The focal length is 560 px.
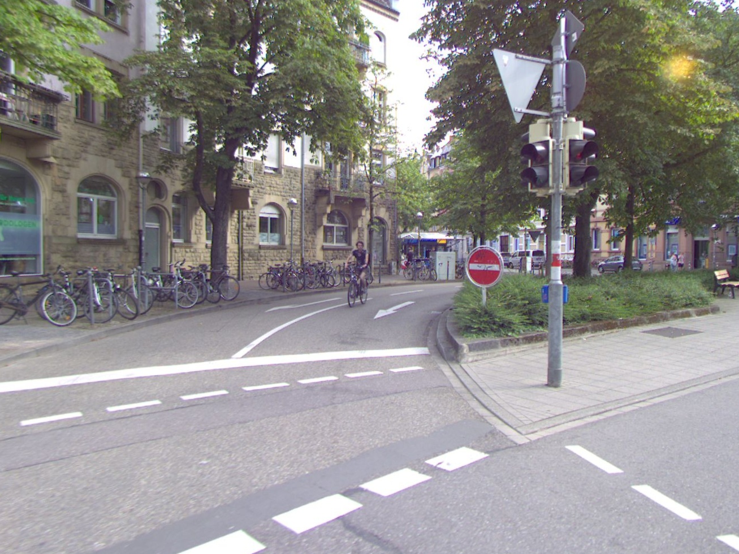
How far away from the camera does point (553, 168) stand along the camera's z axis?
6636 mm

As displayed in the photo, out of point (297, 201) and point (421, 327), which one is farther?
point (297, 201)

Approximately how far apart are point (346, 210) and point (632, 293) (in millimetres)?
21106

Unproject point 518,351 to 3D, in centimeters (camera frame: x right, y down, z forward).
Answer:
(223, 108, 857)

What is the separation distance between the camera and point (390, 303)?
16525mm

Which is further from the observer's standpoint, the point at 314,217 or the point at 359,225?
the point at 359,225

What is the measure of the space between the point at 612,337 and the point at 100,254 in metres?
15.6

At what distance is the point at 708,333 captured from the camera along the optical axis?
33.7 ft

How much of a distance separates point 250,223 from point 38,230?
437 inches

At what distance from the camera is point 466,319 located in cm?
934

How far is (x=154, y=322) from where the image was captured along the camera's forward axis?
11882 millimetres

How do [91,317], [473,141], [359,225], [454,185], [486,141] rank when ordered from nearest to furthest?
[91,317] < [486,141] < [473,141] < [359,225] < [454,185]

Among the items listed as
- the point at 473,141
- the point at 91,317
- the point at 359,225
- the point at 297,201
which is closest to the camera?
the point at 91,317

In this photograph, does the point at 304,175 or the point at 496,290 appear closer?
the point at 496,290

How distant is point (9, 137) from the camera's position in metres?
14.8

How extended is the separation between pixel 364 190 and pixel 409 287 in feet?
32.8

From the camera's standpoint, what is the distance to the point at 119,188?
1916 cm

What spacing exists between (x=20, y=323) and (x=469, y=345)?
26.4 feet

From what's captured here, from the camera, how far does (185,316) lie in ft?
42.0

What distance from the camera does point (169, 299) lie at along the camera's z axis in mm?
15438

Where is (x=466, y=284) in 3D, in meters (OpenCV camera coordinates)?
(1.64, 0.11, 9.63)

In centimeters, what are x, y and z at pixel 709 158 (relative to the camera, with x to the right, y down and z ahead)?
(1188, -400, 1991)

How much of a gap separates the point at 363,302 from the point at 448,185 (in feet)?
67.6
